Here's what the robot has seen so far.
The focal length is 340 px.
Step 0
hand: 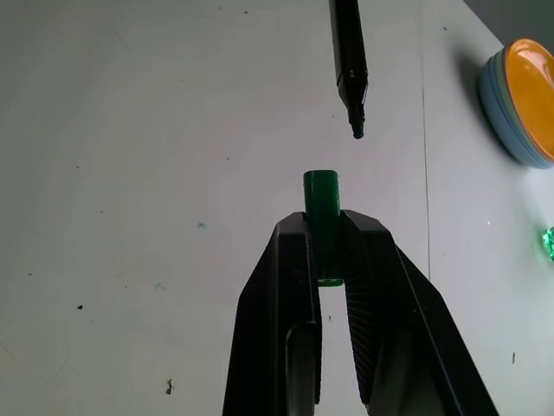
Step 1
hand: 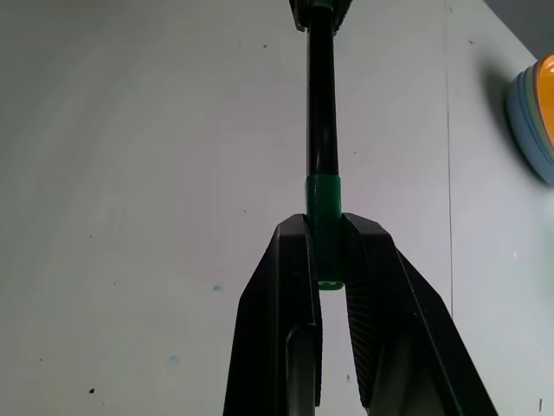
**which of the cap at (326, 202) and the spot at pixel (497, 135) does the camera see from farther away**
the spot at pixel (497, 135)

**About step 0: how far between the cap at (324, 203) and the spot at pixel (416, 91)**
34.4 centimetres

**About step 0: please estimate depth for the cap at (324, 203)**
9.7 centimetres

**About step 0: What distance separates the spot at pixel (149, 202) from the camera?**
19.0 centimetres

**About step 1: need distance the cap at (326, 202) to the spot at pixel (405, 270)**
3.2 centimetres

